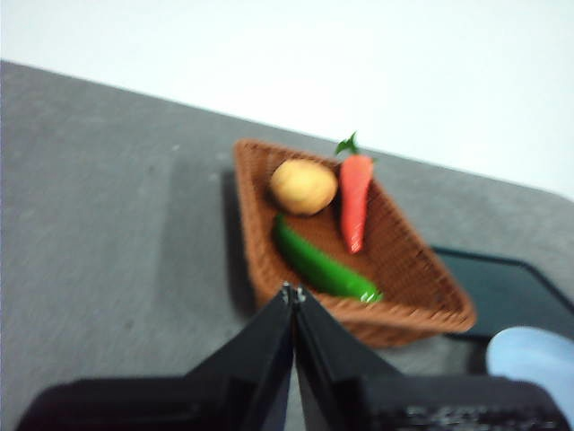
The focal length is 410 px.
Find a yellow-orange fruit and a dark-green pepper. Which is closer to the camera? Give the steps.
Yellow-orange fruit: at (305, 185), depth ≈ 45.3 cm
Dark-green pepper: at (323, 267), depth ≈ 36.7 cm
Depths: 36.7 < 45.3
Closer to the camera: dark-green pepper
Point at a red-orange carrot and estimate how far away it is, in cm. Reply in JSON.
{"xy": [355, 199], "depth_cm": 48.5}
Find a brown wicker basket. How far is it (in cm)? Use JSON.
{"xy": [421, 285], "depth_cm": 38.6}
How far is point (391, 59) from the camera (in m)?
0.77
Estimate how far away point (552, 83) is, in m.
0.88
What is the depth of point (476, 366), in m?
0.38
